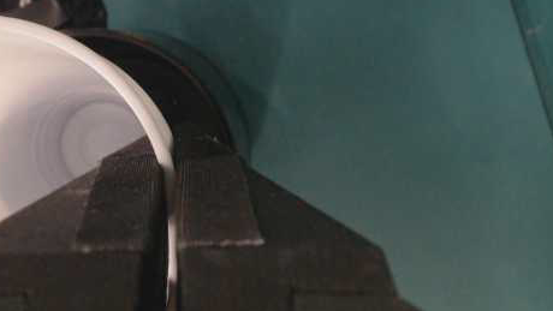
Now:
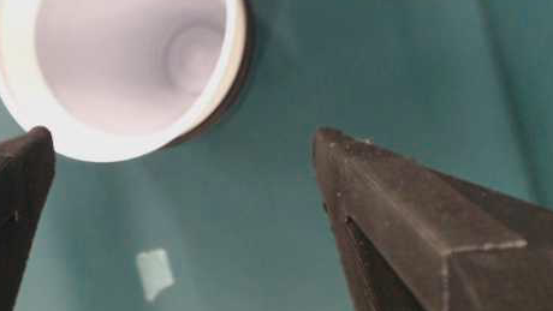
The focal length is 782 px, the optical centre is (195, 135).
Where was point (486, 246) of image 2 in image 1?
on the gripper
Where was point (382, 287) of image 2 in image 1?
on the gripper
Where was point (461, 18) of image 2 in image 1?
[550, 66]
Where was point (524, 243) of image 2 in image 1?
on the gripper
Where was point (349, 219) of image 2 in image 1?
on the gripper
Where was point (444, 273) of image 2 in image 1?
on the gripper
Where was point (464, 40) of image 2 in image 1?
out of view
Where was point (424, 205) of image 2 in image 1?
on the gripper
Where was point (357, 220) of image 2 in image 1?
on the gripper
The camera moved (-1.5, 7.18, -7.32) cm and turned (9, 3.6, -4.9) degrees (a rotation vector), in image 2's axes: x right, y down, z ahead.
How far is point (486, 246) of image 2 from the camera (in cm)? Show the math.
Same point in image 1: it moves with the camera, so can't triangulate
Depth ≈ 8.9 cm
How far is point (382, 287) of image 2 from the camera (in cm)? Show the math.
Same point in image 1: it moves with the camera, so can't triangulate
Depth ≈ 12.4 cm
